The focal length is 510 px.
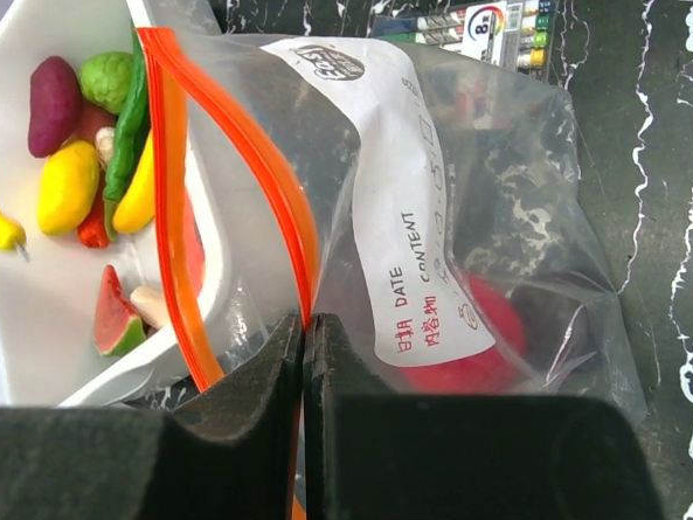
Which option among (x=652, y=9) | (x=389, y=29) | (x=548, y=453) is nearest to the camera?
(x=548, y=453)

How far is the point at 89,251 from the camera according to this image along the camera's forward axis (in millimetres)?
578

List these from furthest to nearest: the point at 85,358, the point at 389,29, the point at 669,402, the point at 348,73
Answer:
the point at 85,358 > the point at 389,29 > the point at 669,402 > the point at 348,73

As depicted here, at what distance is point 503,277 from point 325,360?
0.26 meters

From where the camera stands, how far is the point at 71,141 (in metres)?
0.57

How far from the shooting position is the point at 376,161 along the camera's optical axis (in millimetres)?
172

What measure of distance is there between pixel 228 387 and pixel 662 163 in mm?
318

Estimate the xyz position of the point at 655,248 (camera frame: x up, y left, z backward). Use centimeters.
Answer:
(0.7, -18.7, -31.0)

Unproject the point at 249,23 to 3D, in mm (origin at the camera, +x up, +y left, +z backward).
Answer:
(242, 100, -518)

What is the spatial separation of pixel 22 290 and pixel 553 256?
497 mm

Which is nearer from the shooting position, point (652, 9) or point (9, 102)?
point (652, 9)

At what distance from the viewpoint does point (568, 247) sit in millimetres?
328

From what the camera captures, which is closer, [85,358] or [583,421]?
[583,421]

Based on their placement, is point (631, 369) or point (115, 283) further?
point (115, 283)

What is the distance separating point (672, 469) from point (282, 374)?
11.75 inches

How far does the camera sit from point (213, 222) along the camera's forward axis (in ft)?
1.02

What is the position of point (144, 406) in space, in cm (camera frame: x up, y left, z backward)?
(-16.7, 23.1, -56.9)

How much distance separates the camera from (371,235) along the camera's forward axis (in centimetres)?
16.8

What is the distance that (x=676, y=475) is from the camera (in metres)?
0.29

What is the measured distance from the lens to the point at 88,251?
1.893ft

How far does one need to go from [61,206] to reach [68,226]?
24 millimetres

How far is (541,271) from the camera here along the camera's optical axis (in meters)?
0.33

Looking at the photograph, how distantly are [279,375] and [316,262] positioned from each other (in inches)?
1.67
